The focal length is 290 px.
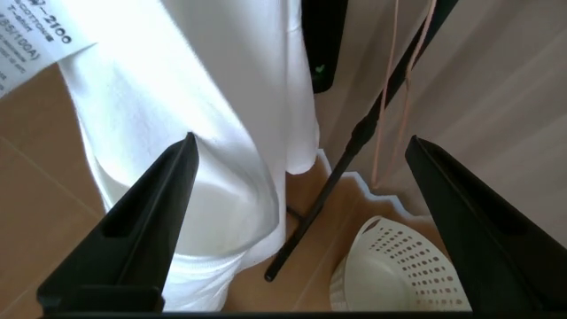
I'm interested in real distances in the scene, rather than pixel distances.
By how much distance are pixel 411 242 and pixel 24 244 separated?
1.424m

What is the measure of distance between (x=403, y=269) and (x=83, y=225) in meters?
1.280

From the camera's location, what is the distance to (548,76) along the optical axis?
2.022 feet

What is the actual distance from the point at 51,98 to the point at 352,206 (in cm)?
154.4

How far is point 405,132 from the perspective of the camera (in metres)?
1.021

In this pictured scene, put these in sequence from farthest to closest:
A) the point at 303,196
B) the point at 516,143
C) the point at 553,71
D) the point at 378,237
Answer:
the point at 303,196 > the point at 378,237 > the point at 516,143 > the point at 553,71

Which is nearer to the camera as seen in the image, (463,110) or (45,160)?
(463,110)

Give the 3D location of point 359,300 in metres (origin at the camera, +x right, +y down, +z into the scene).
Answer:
(0.293, 0.530, 1.084)

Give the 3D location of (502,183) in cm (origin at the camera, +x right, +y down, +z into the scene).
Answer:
(70.3, 7.4, 90.7)

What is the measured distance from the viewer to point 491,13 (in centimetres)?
60.7

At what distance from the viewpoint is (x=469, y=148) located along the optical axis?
886mm

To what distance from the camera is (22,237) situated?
42.83 inches

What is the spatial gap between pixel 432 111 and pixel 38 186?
1532mm

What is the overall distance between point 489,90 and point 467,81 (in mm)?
57

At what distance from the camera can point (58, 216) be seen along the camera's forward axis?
1.141 metres

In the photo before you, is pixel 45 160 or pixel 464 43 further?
pixel 45 160

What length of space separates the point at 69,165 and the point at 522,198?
68.21 inches

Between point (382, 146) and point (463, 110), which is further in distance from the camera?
point (382, 146)

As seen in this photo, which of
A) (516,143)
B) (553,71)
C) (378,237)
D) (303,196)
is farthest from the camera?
(303,196)

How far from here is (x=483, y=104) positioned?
0.749 m

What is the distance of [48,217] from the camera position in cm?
113.3

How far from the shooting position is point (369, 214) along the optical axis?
4.317ft

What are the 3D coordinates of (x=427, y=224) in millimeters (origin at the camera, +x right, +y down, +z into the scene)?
(673, 296, 1325)
